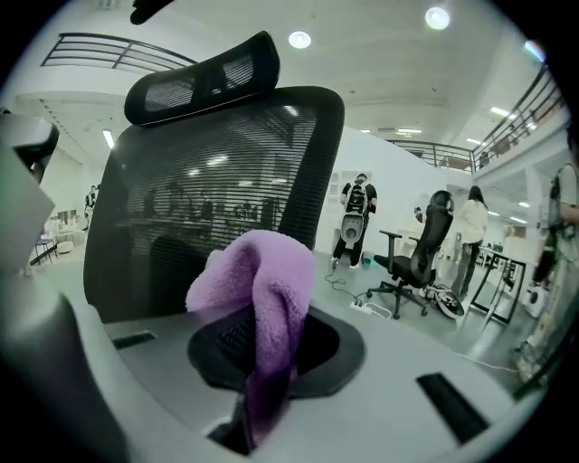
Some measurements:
- Which is the more distant of the spot at (x=403, y=174) and the spot at (x=352, y=132)? Tell me briefly.
- Looks like the spot at (x=352, y=132).
- quick check: the spot at (x=196, y=192) or the spot at (x=395, y=221) closer to cam? Tell me briefly.
- the spot at (x=196, y=192)
- Which is nearer to the camera, would you say: the spot at (x=333, y=288) or the spot at (x=266, y=222)? Tell me briefly.
- the spot at (x=266, y=222)
- How far is the spot at (x=196, y=192) to the spot at (x=395, y=221), in meters? Tell me briefly.
- 2.94 meters
- If I'm looking through this camera, how far away is the spot at (x=266, y=174), in meters? Tell me briefly.
- Roughly 0.13 meters.
- Using depth, how far is the spot at (x=266, y=222) from the spot at (x=352, y=132), in meters? Tell me briefly.
- That's roughly 3.54 meters.
- Distance from the spot at (x=333, y=288) to the spot at (x=266, y=174), in meters? Tell me briefly.
- About 1.48 meters, straight-line.
